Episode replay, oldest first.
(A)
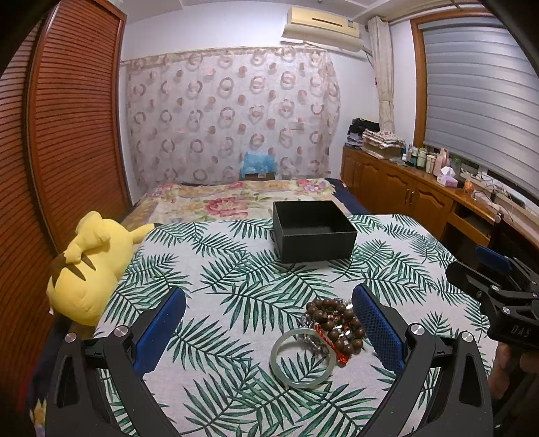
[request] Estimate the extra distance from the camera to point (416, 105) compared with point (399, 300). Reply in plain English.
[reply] by 43.5 inches
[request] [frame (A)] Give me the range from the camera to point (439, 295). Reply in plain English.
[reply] 10.0 inches or so.
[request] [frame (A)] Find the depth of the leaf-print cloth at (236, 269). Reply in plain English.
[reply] Around 13.0 inches.
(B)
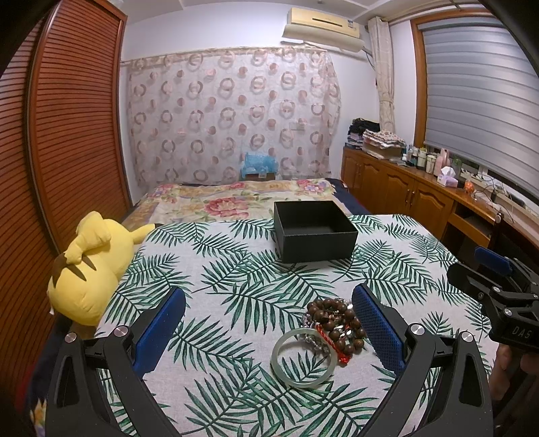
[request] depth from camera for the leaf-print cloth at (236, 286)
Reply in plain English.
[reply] Estimated at 11.7 inches.
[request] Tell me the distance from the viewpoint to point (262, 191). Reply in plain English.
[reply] Somewhere near 56.3 inches.
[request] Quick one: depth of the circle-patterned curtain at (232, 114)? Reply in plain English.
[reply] The circle-patterned curtain at (232, 114) sits about 73.3 inches away.
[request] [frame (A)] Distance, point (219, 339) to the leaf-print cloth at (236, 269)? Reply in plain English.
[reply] Roughly 5.1 inches in a straight line.
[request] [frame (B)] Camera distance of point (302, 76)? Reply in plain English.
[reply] Roughly 68.3 inches from the viewpoint.
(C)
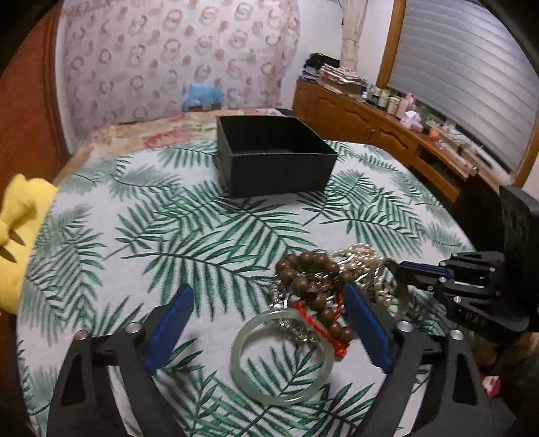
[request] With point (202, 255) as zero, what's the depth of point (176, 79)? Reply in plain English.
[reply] By about 48.3 inches.
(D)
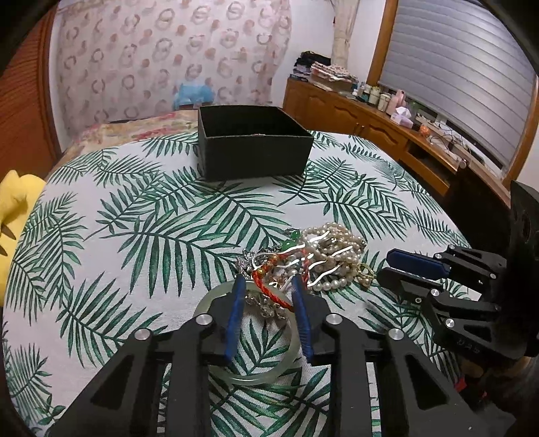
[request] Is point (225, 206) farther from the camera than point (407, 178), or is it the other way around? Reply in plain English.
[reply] Point (407, 178) is further away.
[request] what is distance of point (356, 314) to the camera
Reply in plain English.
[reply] It's 5.9 inches away.
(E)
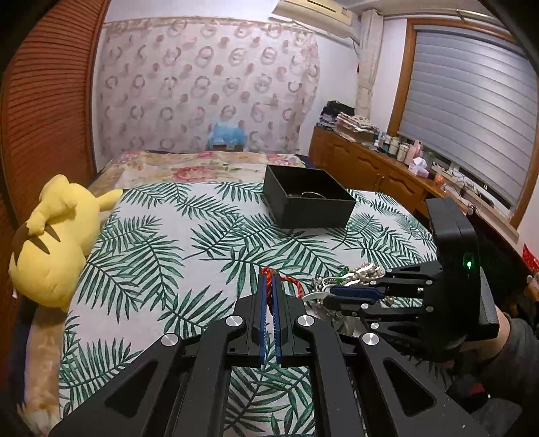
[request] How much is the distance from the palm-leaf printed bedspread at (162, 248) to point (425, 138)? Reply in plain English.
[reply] Best guess: 81.4 inches.
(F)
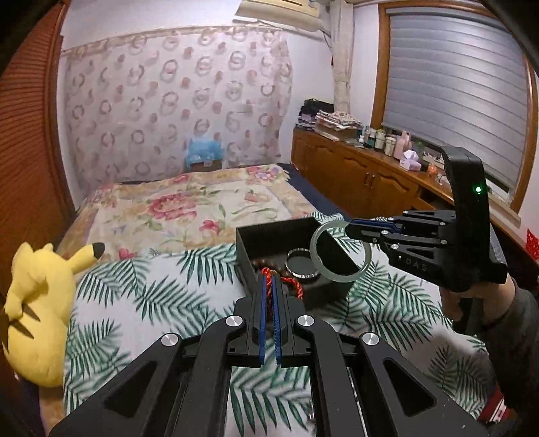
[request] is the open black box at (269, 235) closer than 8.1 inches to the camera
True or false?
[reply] False.
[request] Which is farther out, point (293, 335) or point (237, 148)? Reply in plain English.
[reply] I'd go with point (237, 148).
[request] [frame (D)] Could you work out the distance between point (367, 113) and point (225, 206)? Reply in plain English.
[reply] About 57.2 inches, straight-line.
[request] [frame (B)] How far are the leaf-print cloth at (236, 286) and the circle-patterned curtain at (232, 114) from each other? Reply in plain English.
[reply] Estimated: 80.0 inches.
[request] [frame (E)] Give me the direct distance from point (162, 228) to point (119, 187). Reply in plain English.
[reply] approx 31.2 inches
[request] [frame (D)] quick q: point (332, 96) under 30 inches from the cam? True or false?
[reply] False.
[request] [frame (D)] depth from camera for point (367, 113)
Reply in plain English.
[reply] 46.2 inches.
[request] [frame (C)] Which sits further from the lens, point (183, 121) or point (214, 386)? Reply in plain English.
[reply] Point (183, 121) is the more distant one.
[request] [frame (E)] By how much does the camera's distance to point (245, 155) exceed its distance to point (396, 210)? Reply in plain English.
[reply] It's 38.0 inches deeper.
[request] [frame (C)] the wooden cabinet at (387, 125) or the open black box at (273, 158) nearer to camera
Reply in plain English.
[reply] The open black box is nearer.
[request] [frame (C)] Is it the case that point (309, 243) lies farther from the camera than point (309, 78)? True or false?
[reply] False.
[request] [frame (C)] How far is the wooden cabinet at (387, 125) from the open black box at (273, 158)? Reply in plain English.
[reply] My estimate is 53.3 inches.
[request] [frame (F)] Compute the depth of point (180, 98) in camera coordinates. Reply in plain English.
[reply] 58.7 inches, roughly.
